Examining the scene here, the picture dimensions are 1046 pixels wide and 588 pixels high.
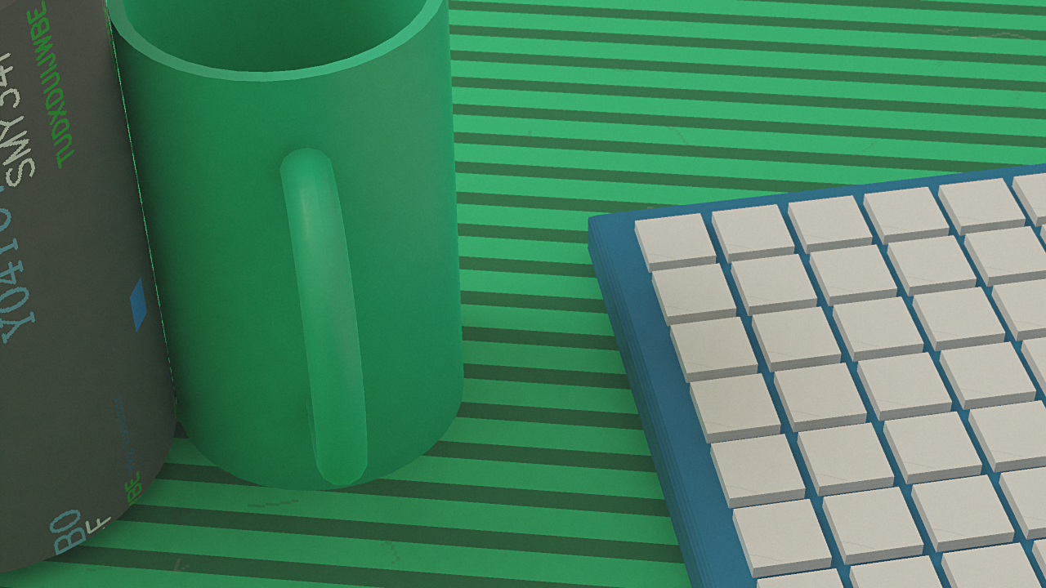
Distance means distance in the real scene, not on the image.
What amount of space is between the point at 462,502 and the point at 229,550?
2.01 inches

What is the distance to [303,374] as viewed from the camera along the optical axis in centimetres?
40.6

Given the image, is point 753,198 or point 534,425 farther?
point 753,198

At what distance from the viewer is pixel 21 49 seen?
13.32 inches

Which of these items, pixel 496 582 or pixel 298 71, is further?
pixel 496 582

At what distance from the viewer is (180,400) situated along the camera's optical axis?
43.7 centimetres

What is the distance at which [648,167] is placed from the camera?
20.28 inches

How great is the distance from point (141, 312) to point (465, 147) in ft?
0.47

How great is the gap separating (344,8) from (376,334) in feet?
0.23

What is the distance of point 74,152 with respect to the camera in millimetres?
361

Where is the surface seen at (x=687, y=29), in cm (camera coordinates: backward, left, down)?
(-56.4, -4.7, -7.6)

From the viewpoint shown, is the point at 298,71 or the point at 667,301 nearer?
the point at 298,71

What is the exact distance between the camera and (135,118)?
0.38m

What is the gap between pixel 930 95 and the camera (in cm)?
53.8

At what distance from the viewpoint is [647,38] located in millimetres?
561

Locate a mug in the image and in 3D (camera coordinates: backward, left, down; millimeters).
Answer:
[238,235], at (-383, 55, -11)

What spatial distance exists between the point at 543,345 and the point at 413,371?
0.173ft

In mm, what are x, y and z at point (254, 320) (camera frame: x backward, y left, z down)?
(-398, 54, 5)
